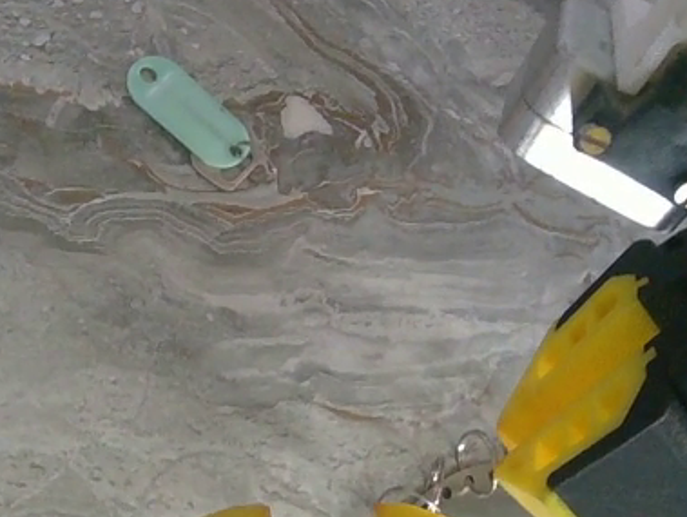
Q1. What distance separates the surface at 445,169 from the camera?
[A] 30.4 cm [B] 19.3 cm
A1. A

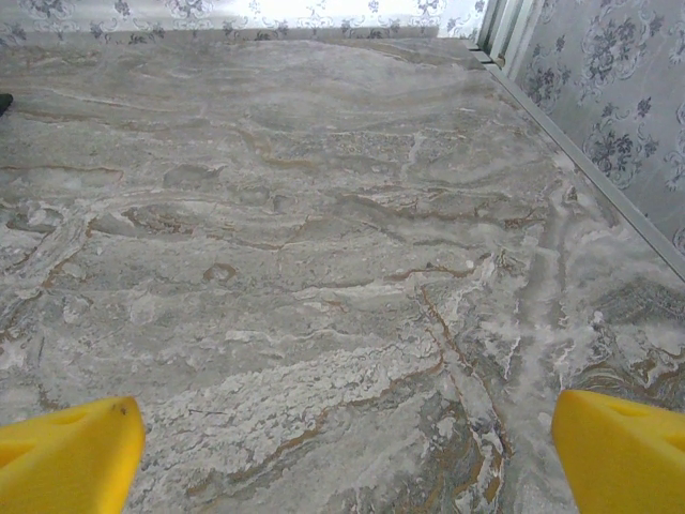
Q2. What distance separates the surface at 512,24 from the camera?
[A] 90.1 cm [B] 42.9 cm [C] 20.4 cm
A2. B

